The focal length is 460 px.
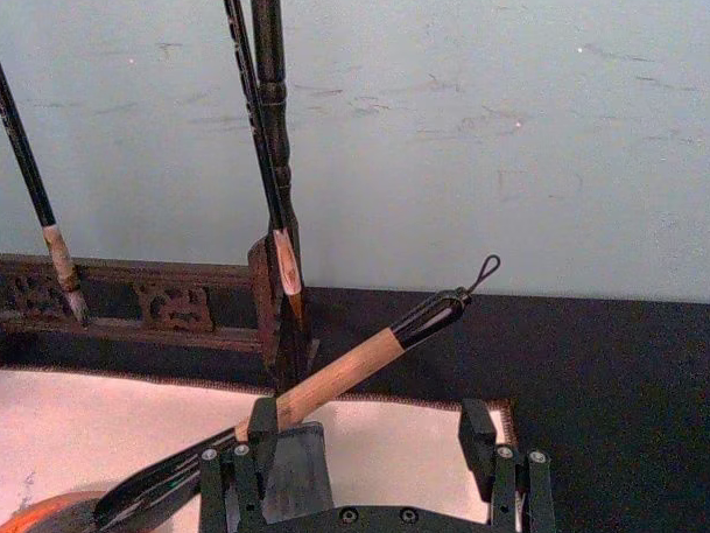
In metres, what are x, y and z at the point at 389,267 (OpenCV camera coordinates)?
(0.033, 0.001, 0.438)

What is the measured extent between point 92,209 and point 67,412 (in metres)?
0.22

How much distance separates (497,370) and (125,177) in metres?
0.37

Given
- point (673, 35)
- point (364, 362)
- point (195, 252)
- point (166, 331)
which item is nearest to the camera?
point (364, 362)

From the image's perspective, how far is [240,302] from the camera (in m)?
0.32

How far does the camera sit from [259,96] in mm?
213

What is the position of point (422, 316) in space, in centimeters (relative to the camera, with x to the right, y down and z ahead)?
(2.8, 2.1, 19.3)

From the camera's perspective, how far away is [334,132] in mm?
383

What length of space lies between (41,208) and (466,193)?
12.06 inches

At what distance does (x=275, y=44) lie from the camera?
0.21 m

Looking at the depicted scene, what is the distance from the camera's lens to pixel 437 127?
37.0cm

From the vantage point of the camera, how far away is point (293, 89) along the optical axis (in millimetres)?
370

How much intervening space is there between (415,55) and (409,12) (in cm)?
2.9

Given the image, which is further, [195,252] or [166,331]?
[195,252]

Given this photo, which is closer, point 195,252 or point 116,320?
point 116,320

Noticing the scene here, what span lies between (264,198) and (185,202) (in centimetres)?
7.8

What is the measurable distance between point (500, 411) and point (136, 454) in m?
0.23

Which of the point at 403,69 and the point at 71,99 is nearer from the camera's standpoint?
the point at 403,69

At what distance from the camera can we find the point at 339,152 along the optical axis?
39.0 centimetres

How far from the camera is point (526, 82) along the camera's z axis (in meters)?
0.34

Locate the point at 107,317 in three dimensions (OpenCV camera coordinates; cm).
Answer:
(-16.5, 3.4, 30.3)

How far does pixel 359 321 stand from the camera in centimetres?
39.5

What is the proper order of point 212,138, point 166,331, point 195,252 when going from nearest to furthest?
point 166,331
point 212,138
point 195,252
